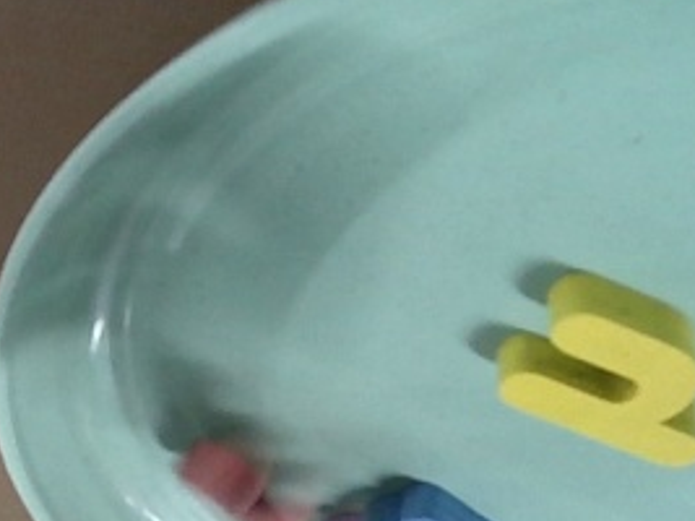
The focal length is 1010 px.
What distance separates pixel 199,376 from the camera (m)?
~0.169 m.
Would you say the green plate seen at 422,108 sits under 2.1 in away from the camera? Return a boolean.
False
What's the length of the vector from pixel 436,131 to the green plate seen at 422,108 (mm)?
~4 mm.
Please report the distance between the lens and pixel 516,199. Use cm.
~14.1 cm.
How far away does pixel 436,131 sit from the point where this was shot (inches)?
~5.2 in.
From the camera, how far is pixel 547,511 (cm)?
~18.9 cm.
